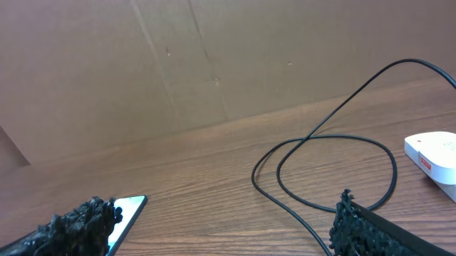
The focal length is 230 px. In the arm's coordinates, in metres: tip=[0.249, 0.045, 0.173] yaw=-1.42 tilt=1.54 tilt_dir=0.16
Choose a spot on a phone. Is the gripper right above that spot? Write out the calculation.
Phone: pixel (132, 205)
Where the gripper would land: below the image
Error right in the image ~ -0.245 m
Error up in the image ~ 0.252 m
Image right, in the arm's axes = (cos(yaw), sin(yaw)) = (cos(-1.42), sin(-1.42)) = (0.150, -0.989)
Image up, in the arm's axes = (-sin(yaw), cos(yaw)) = (0.989, 0.150)
Move = error right * image right + error up * image up = -0.245 * (0.150, -0.989) + 0.252 * (0.989, 0.150) = (0.212, 0.280) m
Goal = tip + move = (0.249, 0.045) + (0.212, 0.280) = (0.461, 0.325) m
Length of the move = sqrt(0.212**2 + 0.280**2) = 0.351 m
Lined up (within 0.02 m)? 0.351 >= 0.02, so no
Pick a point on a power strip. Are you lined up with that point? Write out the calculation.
Power strip: pixel (434, 156)
Where the gripper would land: below the image
Error right in the image ~ 0.200 m
Error up in the image ~ 0.147 m
Image right, in the arm's axes = (cos(yaw), sin(yaw)) = (cos(-1.42), sin(-1.42)) = (0.150, -0.989)
Image up, in the arm's axes = (-sin(yaw), cos(yaw)) = (0.989, 0.150)
Move = error right * image right + error up * image up = 0.200 * (0.150, -0.989) + 0.147 * (0.989, 0.150) = (0.175, -0.176) m
Goal = tip + move = (0.249, 0.045) + (0.175, -0.176) = (0.424, -0.131) m
Length of the move = sqrt(0.175**2 + (-0.176)**2) = 0.248 m
Lined up (within 0.02 m)? 0.248 >= 0.02, so no
